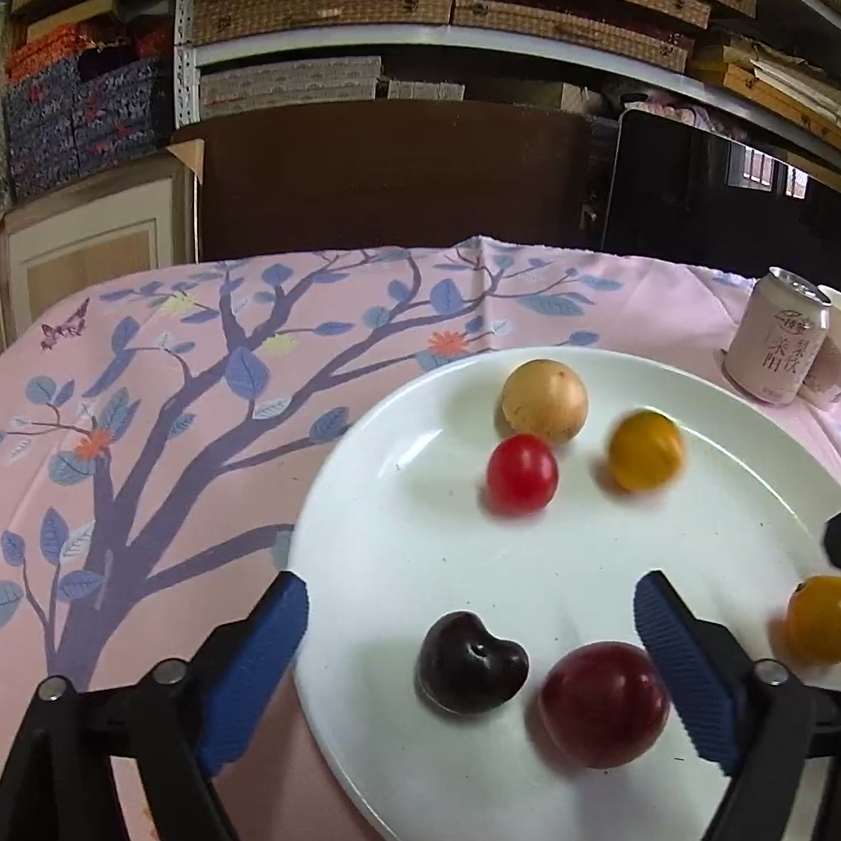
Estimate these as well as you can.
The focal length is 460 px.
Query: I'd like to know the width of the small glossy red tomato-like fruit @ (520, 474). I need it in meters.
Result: 0.028
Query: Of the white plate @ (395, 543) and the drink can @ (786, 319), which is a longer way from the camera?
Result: drink can
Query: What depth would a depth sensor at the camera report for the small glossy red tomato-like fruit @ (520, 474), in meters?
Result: 0.178
